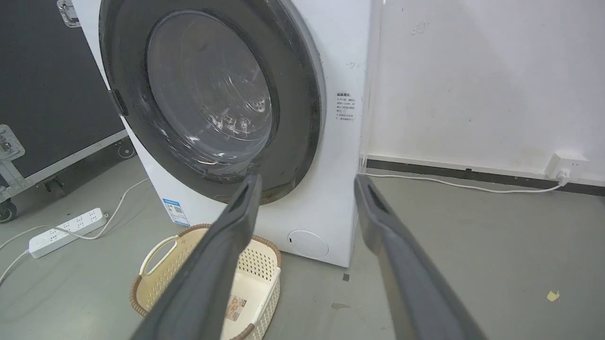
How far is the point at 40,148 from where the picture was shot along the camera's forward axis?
899 mm

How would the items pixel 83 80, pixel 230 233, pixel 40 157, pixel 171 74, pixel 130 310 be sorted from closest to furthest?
1. pixel 230 233
2. pixel 171 74
3. pixel 130 310
4. pixel 40 157
5. pixel 83 80

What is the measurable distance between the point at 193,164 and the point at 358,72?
0.418 meters

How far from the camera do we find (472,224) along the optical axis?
0.753m

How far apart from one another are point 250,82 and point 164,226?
26.53 inches

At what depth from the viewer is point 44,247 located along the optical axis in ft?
2.474

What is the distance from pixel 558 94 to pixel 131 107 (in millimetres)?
1215

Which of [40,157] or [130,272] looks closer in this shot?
[130,272]

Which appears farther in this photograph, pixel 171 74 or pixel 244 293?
pixel 244 293

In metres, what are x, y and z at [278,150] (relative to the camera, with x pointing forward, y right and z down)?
(0.427, -0.042, -0.031)

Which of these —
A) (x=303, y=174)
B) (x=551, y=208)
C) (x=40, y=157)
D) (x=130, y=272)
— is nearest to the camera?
(x=303, y=174)

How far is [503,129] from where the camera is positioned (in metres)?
0.799

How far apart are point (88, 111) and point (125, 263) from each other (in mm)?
794

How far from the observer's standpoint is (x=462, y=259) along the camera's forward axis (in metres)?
0.653

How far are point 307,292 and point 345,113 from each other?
1.569 feet

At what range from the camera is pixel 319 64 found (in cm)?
35.0

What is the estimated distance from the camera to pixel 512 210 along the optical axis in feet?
2.568

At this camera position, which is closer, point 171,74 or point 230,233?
point 230,233

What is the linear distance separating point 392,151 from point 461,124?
26.1 cm

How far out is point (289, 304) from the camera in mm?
584

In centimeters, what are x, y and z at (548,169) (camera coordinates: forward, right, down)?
(80.7, 90.6, 0.9)

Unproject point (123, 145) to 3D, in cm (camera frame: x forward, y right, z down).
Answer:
(127.6, -99.4, -11.9)

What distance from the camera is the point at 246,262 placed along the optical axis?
0.631 m
